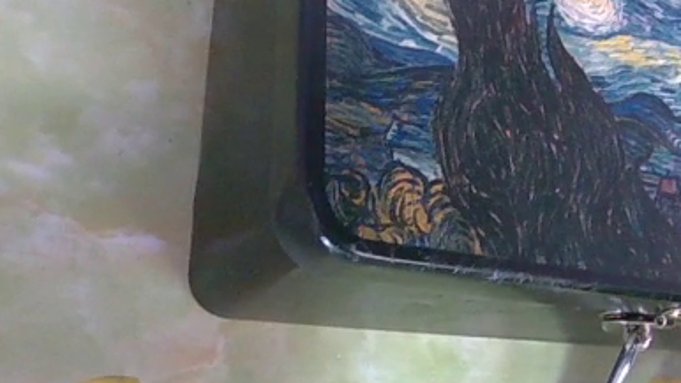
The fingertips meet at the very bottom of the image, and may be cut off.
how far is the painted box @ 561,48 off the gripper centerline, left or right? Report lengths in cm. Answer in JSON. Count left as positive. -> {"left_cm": -4.5}
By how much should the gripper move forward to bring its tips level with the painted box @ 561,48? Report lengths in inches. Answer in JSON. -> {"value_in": 4.4}
